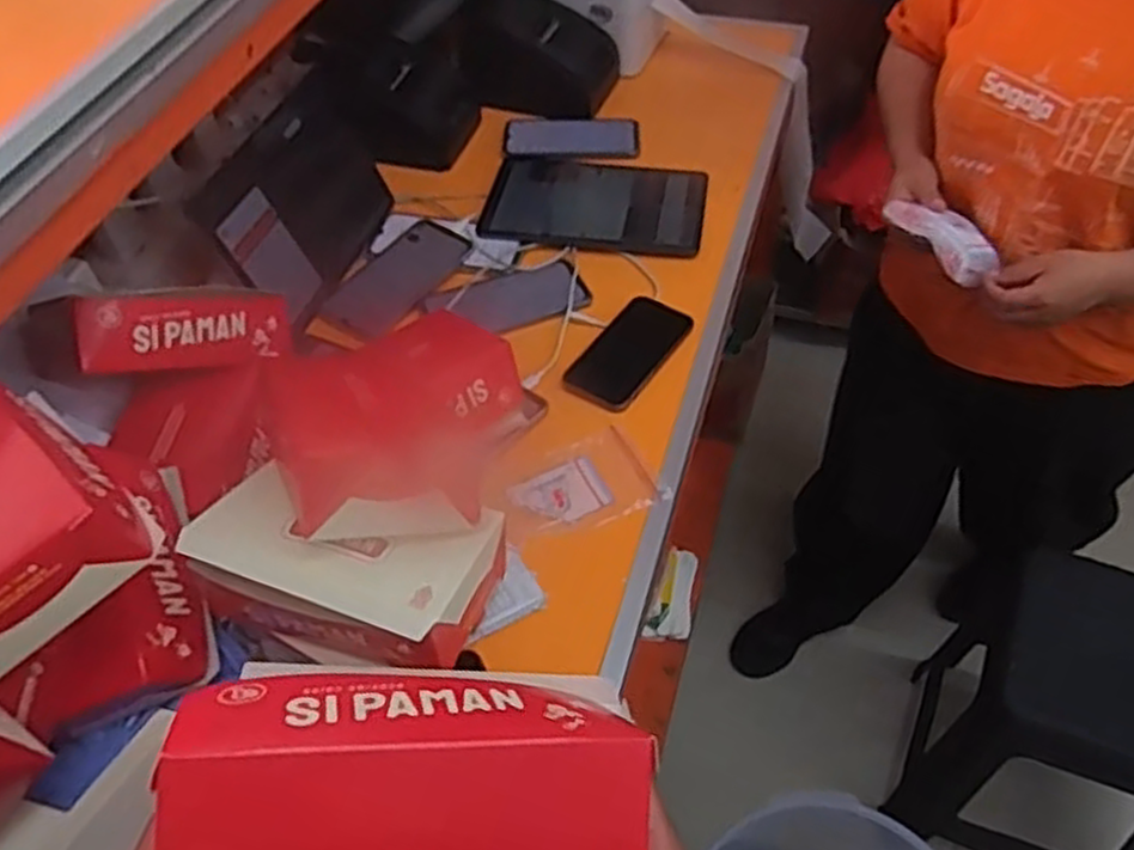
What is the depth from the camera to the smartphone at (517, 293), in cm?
97.5
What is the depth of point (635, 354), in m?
0.91
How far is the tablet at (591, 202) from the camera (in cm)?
106.6
